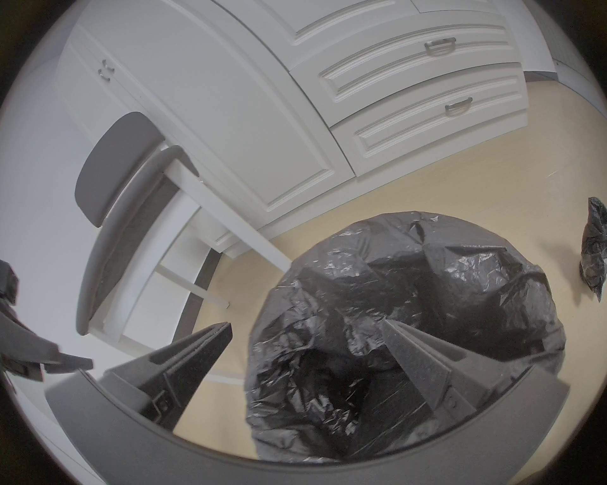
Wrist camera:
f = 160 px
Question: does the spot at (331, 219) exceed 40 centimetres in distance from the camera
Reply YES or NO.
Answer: YES

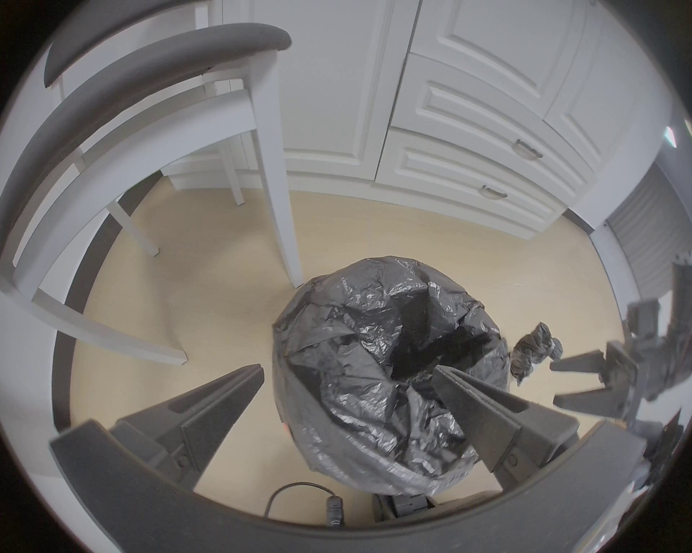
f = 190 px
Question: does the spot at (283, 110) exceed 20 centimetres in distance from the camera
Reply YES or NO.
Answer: YES

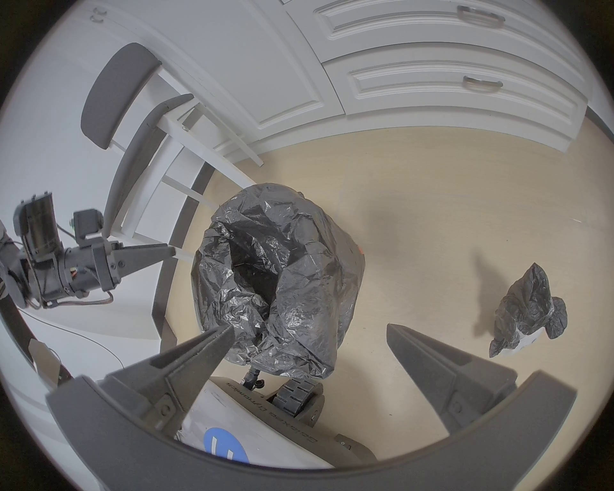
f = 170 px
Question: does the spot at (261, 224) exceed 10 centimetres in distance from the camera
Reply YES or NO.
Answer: YES

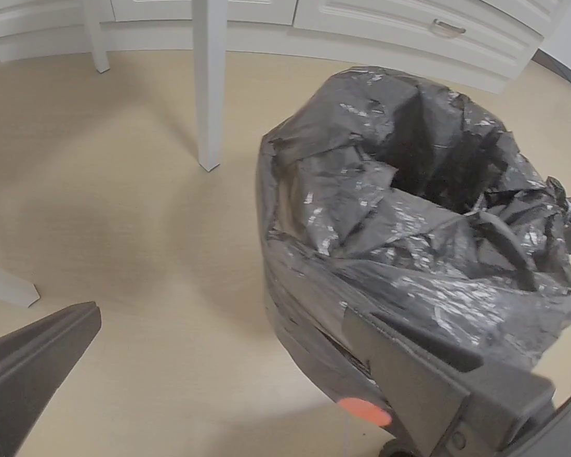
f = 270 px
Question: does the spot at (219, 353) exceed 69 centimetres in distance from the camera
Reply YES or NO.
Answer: NO

